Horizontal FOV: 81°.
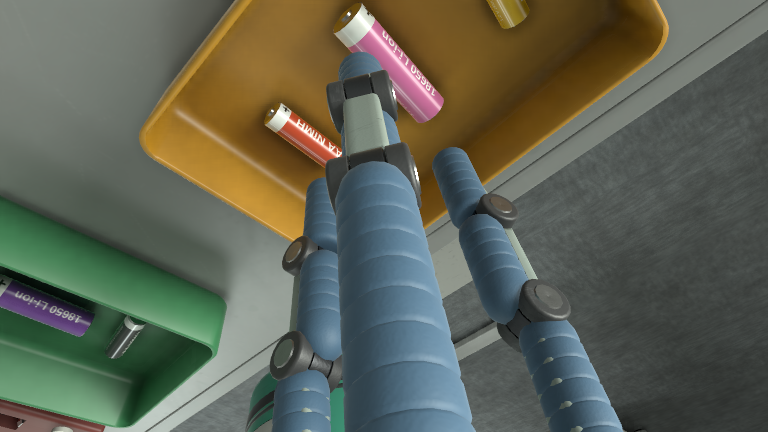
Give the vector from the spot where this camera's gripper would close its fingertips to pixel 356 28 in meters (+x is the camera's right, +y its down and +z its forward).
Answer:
(-0.011, -0.063, 0.025)

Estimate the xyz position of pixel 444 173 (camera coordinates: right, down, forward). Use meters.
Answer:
(0.024, -0.017, 0.178)

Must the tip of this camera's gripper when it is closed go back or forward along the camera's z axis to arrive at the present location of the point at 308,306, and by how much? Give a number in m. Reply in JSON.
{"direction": "back", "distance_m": 0.035}

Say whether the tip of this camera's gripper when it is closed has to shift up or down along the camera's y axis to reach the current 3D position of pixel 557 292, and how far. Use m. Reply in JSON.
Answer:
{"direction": "down", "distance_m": 0.043}

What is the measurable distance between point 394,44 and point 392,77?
1.5 cm

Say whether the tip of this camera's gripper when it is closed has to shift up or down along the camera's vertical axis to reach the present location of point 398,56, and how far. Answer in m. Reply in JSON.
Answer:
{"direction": "up", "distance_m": 0.055}

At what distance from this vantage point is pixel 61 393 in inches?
13.45

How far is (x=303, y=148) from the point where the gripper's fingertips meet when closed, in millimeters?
80

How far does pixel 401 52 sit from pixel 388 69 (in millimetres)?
11

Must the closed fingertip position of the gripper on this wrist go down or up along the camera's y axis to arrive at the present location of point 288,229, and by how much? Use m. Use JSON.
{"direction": "down", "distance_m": 0.028}

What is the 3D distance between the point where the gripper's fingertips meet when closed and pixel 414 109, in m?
0.066

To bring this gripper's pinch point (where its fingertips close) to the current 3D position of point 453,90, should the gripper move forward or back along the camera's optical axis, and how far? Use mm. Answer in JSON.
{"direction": "forward", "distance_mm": 69}

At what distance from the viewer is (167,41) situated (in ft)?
0.711

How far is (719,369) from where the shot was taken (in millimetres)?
2209

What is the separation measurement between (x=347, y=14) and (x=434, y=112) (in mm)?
63

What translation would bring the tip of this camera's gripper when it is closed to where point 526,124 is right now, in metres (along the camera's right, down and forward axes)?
(0.074, -0.026, 0.057)

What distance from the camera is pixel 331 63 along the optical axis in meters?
0.228

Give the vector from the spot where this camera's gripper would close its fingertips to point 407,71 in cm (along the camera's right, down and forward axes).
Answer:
(1.2, -4.9, 4.2)

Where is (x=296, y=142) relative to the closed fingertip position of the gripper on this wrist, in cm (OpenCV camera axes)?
(-4.5, -1.8, 6.3)

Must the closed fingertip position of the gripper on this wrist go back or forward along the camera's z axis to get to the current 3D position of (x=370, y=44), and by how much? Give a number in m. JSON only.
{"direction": "forward", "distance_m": 0.030}
